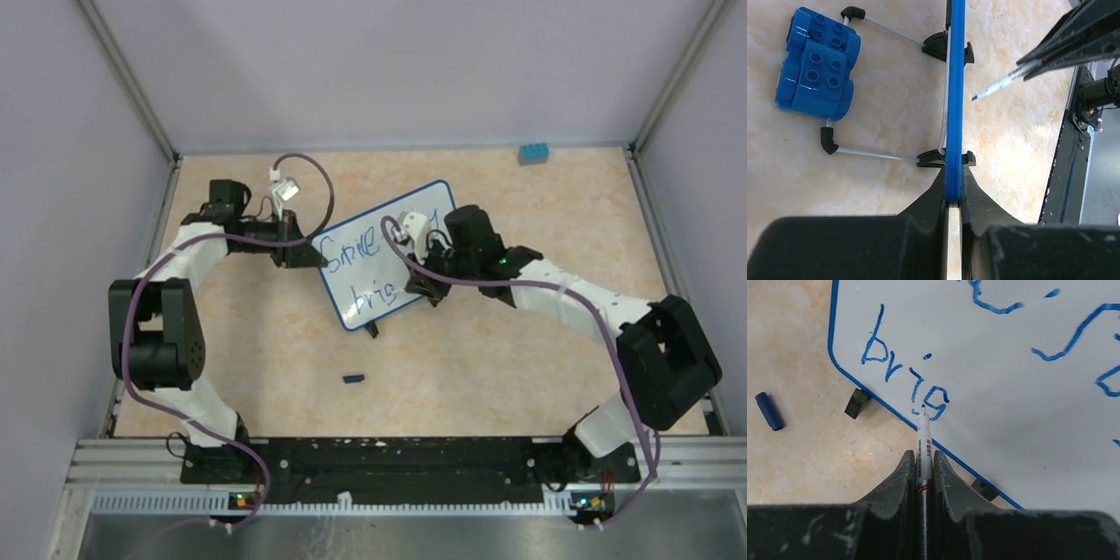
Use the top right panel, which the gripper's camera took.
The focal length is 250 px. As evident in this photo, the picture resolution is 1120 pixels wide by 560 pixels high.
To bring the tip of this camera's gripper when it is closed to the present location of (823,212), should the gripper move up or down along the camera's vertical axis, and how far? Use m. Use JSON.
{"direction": "down", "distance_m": 0.046}

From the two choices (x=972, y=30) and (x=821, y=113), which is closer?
(x=821, y=113)

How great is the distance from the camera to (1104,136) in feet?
2.10

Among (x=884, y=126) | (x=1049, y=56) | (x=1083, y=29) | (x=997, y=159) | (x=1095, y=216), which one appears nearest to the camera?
(x=1083, y=29)

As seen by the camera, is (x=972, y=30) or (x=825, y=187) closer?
(x=825, y=187)

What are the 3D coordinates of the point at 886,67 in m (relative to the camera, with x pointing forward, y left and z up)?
(0.295, 0.053, 0.084)

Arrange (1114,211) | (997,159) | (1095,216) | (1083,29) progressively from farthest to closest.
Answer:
(1114,211) → (1095,216) → (997,159) → (1083,29)

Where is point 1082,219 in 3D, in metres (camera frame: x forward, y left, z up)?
(0.496, -0.310, -0.164)

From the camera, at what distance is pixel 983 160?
0.36 meters

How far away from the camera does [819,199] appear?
0.23 m

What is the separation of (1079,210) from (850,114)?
48.4cm

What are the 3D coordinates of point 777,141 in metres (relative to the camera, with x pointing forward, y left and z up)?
(0.222, 0.131, -0.001)

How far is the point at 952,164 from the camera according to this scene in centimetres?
9.9

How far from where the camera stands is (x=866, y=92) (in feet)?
0.90

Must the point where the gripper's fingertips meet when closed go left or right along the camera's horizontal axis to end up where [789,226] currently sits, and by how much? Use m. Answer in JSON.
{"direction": "left", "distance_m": 0.033}

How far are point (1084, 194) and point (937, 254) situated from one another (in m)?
0.58

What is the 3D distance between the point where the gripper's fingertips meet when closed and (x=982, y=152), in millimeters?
223

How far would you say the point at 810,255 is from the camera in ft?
0.11

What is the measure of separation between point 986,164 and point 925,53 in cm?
17.6

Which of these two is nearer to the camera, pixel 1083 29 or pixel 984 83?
pixel 1083 29

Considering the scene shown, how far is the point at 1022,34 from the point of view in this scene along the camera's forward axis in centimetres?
48.4

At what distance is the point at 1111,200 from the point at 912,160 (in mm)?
583

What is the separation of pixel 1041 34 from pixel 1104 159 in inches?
14.03

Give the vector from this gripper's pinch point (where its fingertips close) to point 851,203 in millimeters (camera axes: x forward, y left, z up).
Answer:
(99, 91, -41)

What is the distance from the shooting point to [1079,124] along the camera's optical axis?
0.55 metres

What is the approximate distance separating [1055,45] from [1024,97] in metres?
0.24

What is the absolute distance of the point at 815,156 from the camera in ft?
0.78
